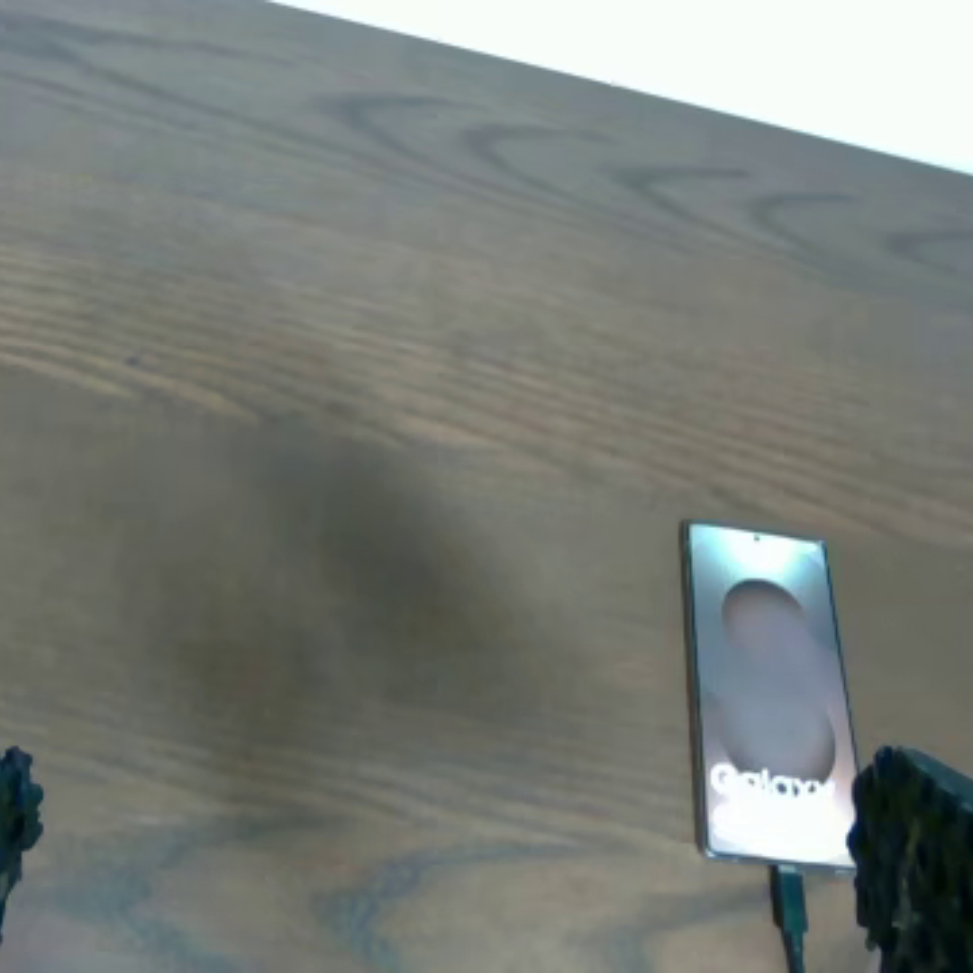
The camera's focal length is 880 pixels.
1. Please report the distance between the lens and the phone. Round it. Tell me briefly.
Somewhere near 40 cm.
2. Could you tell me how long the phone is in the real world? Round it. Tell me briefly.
16 cm end to end.
